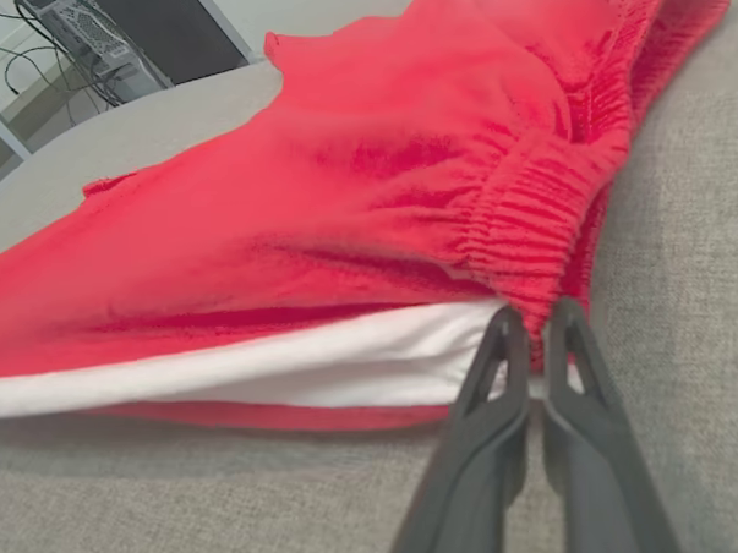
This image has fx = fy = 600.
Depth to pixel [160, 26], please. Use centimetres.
129.5 cm
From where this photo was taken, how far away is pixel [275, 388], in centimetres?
16.6 cm
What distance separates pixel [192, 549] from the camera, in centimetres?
17.7 cm
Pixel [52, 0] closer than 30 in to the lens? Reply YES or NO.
NO
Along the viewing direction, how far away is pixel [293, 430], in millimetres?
184 mm
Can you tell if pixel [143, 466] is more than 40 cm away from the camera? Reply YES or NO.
NO
